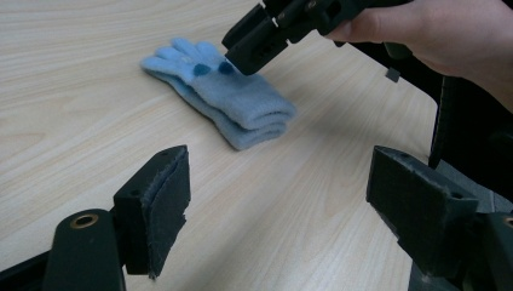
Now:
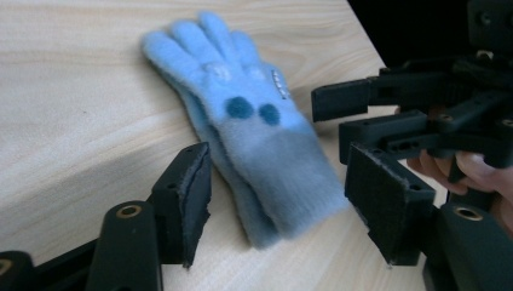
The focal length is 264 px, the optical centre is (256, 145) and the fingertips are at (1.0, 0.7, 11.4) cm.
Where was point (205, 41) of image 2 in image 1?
[175, 51]
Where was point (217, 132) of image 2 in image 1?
[192, 88]
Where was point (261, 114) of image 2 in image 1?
[220, 71]
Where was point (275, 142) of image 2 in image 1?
[231, 86]
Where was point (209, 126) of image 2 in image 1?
[187, 87]
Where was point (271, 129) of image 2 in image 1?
[228, 76]
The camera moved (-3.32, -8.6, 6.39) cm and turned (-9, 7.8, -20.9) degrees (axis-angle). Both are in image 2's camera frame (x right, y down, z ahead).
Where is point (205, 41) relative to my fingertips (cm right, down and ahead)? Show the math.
In image 1: (175, 51)
Lens distortion: small
Without the rotation = (175, 51) rotated by (9, -7.8, 20.9) degrees = (179, -37)
Parallax in y = -37 - 41 = -78 px
Pixels from centre = -37 - 145 = -182 px
Depth = (focal length · move down - pixels from centre · move ahead) / parallax = (264 · (-8.6) - (-182) · 6.39) / (-78) = (-2270.4 - (-1162.98)) / (-78) = -1107.42 / (-78) = 14.2 cm
Right of the camera = (x - centre x) · depth / focal length = (205 - 256) · 14.2 / 264 = -2.7 cm
Down from the camera = (y - centre y) · depth / focal length = (41 - 145) · 14.2 / 264 = -5.6 cm
Offset = (right, down, depth) - fingertips = (-2.7, -5.6, 14.2) - (1.0, 0.7, 11.4) = (-3.7, -6.3, 2.8) cm
If I closed now, would that point be between the fingertips? no
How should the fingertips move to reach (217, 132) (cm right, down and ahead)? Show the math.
In image 1: (192, 88)
Lens distortion: small
Without the rotation = (192, 88) rotated by (9, -7.8, 20.9) degrees = (184, 12)
Parallax in y = 12 - 132 = -120 px
Pixels from centre = 12 - 145 = -133 px
Depth = (focal length · move down - pixels from centre · move ahead) / parallax = (264 · (-8.6) - (-133) · 6.39) / (-120) = (-2270.4 - (-849.87)) / (-120) = -1420.53 / (-120) = 11.8 cm
Right of the camera = (x - centre x) · depth / focal length = (217 - 256) · 11.8 / 264 = -1.7 cm
Down from the camera = (y - centre y) · depth / focal length = (132 - 145) · 11.8 / 264 = -0.6 cm
Offset = (right, down, depth) - fingertips = (-1.7, -0.6, 11.8) - (1.0, 0.7, 11.4) = (-2.7, -1.3, 0.4) cm
If I closed now, would that point be between the fingertips? maybe
